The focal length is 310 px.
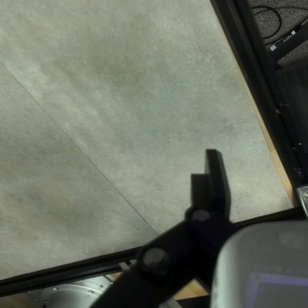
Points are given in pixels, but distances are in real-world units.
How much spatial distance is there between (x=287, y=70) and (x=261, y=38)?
0.911m

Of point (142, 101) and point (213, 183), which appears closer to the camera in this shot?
point (213, 183)

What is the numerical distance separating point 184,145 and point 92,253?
0.223 metres

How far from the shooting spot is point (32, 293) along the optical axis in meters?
0.488

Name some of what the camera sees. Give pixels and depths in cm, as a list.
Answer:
- black frame rail [259, 85]: 22.9 cm

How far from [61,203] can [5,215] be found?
8.3cm

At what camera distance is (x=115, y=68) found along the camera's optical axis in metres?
0.239

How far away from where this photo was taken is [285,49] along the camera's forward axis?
3.134ft

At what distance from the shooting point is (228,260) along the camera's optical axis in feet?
0.243

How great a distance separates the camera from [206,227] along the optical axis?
104mm

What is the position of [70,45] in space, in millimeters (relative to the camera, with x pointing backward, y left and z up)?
(-234, 61, 80)

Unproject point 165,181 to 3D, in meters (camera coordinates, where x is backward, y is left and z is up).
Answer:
(-0.309, -0.012, -0.028)

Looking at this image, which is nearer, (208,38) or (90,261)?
(208,38)

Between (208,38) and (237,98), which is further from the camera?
(237,98)

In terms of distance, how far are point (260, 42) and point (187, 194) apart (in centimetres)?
16.5

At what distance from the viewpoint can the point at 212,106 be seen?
24.6cm

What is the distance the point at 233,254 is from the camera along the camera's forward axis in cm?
7.5

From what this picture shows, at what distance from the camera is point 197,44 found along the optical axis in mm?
217
